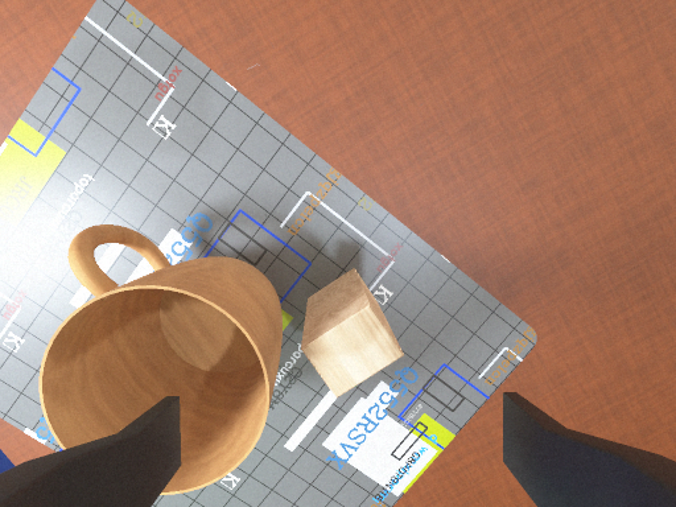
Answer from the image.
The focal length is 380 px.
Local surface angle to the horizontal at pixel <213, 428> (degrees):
88 deg
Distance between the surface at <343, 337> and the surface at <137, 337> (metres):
0.139 m
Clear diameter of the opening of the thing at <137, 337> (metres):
0.093 m
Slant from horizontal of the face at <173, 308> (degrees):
0 deg
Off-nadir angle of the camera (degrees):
9 deg
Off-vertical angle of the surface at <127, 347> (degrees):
4 deg
